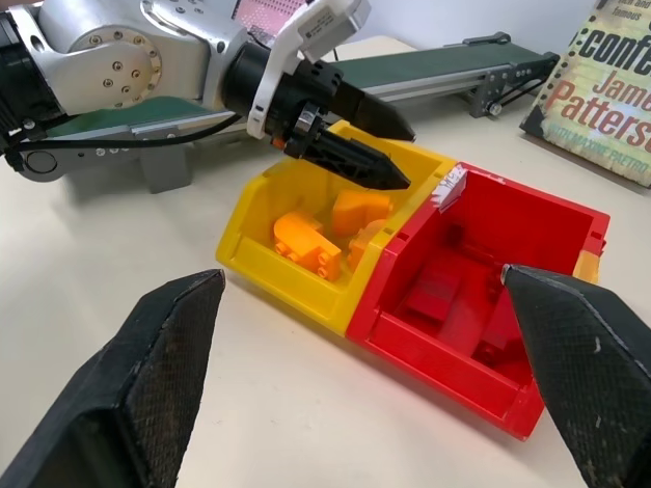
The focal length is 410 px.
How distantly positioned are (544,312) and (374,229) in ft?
0.803

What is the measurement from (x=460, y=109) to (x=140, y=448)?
25.01 inches

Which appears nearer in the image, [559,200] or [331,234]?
[559,200]

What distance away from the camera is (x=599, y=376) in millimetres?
68

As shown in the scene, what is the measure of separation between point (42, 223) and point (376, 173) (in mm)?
308

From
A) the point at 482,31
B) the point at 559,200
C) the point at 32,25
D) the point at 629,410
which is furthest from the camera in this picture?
the point at 482,31

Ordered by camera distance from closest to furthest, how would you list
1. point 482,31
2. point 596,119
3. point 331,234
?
1. point 331,234
2. point 596,119
3. point 482,31

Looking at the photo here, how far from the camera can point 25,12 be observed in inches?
8.52

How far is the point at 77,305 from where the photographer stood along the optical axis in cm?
30.4

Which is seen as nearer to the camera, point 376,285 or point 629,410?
point 629,410

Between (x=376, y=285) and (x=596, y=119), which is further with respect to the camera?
(x=596, y=119)

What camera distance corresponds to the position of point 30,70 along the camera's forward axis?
0.218m

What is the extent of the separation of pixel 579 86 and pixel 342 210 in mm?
373

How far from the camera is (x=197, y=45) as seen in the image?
0.242 meters

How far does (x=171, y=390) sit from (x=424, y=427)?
0.719 ft

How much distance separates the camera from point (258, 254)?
0.295 m

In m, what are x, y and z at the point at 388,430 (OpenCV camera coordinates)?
(0.039, 0.114, 0.248)

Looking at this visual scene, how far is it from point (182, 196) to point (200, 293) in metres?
0.347

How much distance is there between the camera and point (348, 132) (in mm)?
362

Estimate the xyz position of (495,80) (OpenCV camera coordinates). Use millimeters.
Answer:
(234, -225, 560)

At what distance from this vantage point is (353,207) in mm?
352

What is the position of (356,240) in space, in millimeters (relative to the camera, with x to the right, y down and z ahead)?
(24, -3, 321)

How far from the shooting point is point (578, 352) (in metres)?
0.074
